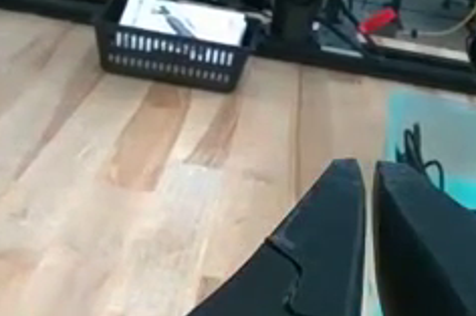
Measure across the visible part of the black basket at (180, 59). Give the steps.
True size ≈ 14.0 cm
Edges: (96, 30), (247, 57)
Apparent size = sqrt((247 - 96)^2 + (57 - 30)^2) = 153 px
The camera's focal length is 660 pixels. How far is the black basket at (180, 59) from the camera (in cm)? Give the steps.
Depth = focal length * true size / apparent size = 660 * 14.0 / 153 = 60.4 cm
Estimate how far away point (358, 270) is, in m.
0.070
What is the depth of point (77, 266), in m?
0.361
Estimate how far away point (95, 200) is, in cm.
42.2
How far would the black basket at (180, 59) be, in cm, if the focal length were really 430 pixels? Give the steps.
Depth = focal length * true size / apparent size = 430 * 14.0 / 153 = 39.3 cm
